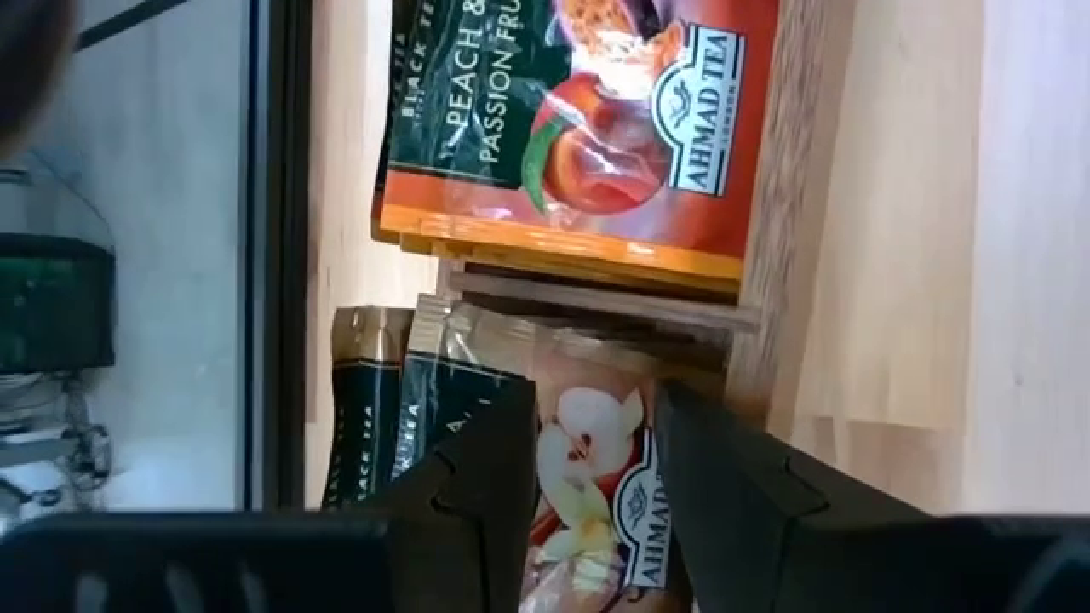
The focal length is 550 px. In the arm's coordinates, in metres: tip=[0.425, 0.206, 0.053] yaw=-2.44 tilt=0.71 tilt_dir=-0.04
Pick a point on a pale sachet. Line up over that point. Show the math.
Pale sachet: pixel (595, 445)
Spot straight below the gripper: (599, 408)
Error right in the image ≈ 0.003 m
Error up in the image ≈ -0.006 m
Image right, in the arm's axes = (cos(yaw), sin(yaw)) = (cos(-2.44), sin(-2.44)) = (-0.764, -0.645)
Image up, in the arm's axes = (-sin(yaw), cos(yaw)) = (0.645, -0.764)
Move = error right × image right + error up × image up = 0.003 × (-0.764, -0.645) + (-0.006) × (0.645, -0.764) = (-0.006, 0.003) m
Target = tip + move = (0.425, 0.206) + (-0.006, 0.003) = (0.419, 0.209) m
Distance to move = √((-0.006)² + 0.003²) = 0.007 m
Lined up before moving (within 0.02 m)? 0.007 < 0.02, so yes
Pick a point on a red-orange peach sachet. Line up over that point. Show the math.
Red-orange peach sachet: pixel (579, 118)
Spot straight below the gripper: (599, 408)
Error right in the image ≈ 0.004 m
Error up in the image ≈ 0.053 m
Image right, in the arm's axes = (cos(yaw), sin(yaw)) = (cos(-2.44), sin(-2.44)) = (-0.764, -0.645)
Image up, in the arm's axes = (-sin(yaw), cos(yaw)) = (0.645, -0.764)
Move = error right × image right + error up × image up = 0.004 × (-0.764, -0.645) + 0.053 × (0.645, -0.764) = (0.031, -0.043) m
Target = tip + move = (0.425, 0.206) + (0.031, -0.043) = (0.456, 0.163) m
Distance to move = √(0.031² + (-0.043)²) = 0.053 m
Lined up before moving (within 0.02 m)? 0.053 ≥ 0.02, so no
